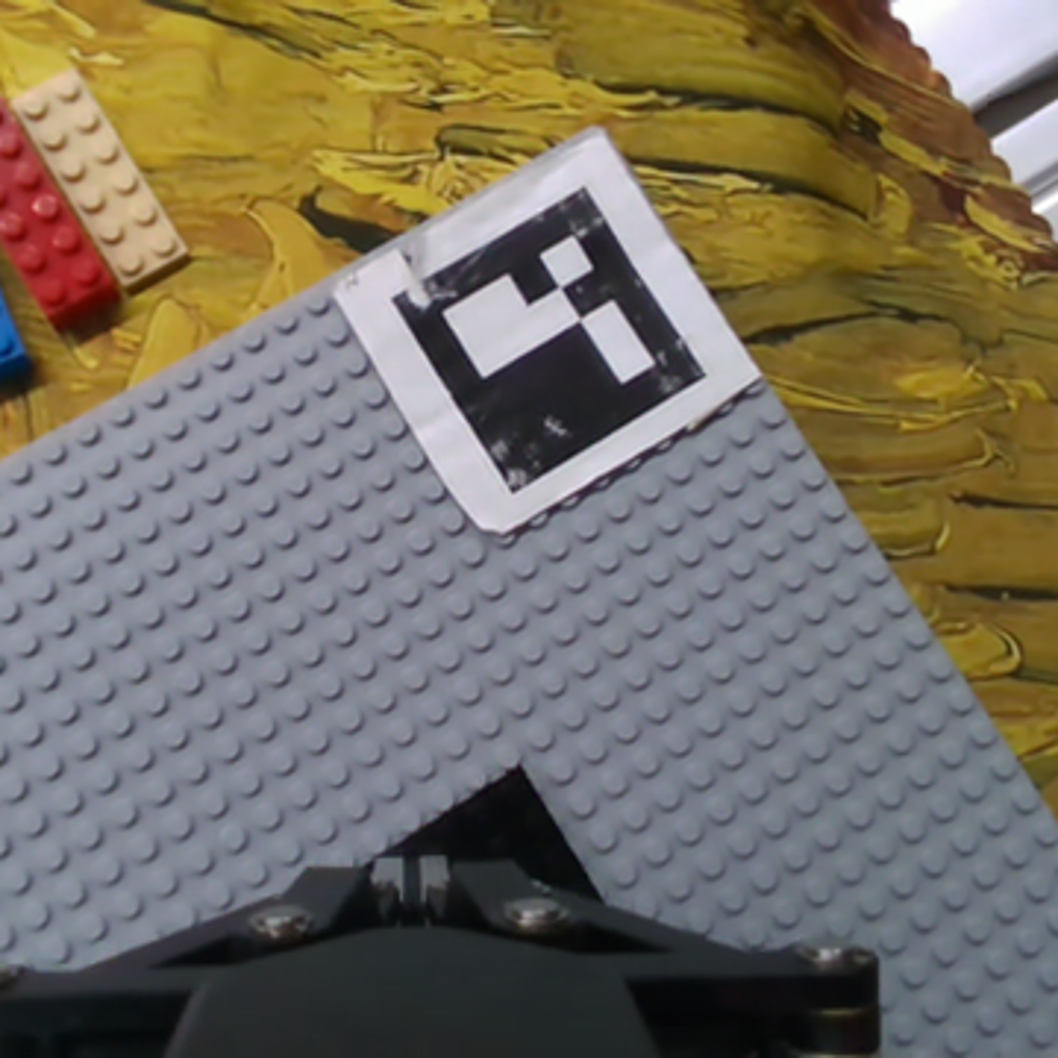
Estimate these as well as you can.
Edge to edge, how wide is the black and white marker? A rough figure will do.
0.07m

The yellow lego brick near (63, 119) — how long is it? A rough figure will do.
0.05m

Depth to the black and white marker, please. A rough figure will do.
0.28m

